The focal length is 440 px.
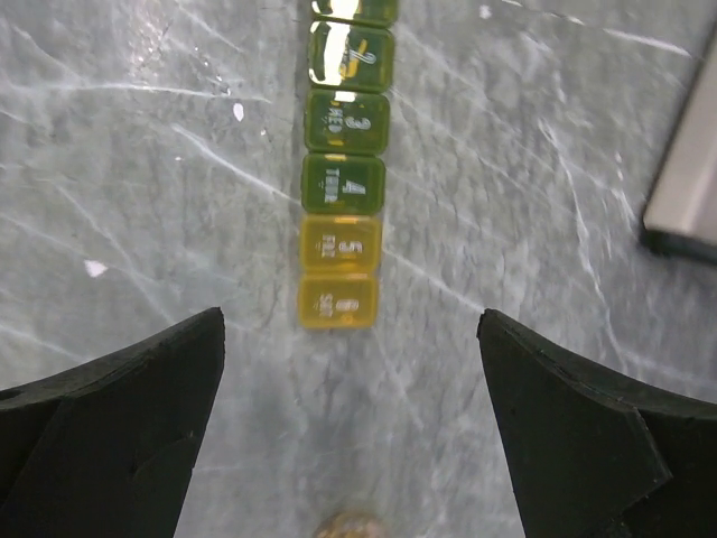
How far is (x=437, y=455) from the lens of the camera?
286mm

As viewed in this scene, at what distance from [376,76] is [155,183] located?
0.121m

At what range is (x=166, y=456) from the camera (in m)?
0.108

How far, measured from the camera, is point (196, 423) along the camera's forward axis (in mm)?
127

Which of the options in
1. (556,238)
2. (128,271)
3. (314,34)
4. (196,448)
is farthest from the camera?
(556,238)

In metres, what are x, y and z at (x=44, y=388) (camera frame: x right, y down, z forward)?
(-0.062, 0.023, 0.083)

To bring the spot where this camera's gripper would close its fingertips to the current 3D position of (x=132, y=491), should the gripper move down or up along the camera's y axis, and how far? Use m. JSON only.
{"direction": "down", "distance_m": 0.029}

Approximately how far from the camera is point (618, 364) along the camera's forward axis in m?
0.304

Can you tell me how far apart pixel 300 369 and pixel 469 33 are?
0.684 feet

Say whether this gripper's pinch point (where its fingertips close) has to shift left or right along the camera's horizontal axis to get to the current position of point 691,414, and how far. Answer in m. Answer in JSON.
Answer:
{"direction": "right", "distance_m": 0.054}

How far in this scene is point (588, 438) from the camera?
77 mm

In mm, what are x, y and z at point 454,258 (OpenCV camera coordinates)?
(52, -5, 261)

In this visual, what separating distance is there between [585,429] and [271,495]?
0.238m

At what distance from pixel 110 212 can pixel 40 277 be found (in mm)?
47

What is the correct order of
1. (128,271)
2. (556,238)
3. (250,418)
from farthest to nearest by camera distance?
1. (556,238)
2. (250,418)
3. (128,271)

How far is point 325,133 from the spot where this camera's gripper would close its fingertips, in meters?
0.101

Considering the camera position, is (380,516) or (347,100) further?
(380,516)

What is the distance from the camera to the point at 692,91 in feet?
0.895

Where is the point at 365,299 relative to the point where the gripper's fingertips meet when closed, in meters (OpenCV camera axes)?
(0.005, -0.001, 0.078)

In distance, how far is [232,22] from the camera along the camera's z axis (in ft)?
0.694

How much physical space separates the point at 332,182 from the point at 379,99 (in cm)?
4.6

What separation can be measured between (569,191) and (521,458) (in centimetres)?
20.4

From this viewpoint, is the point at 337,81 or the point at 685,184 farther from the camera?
the point at 685,184

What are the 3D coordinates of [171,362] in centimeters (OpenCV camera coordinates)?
(-4.9, 2.4, 11.1)

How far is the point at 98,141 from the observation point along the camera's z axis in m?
0.209

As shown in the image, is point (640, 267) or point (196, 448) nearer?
point (196, 448)

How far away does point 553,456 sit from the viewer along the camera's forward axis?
9.1 cm
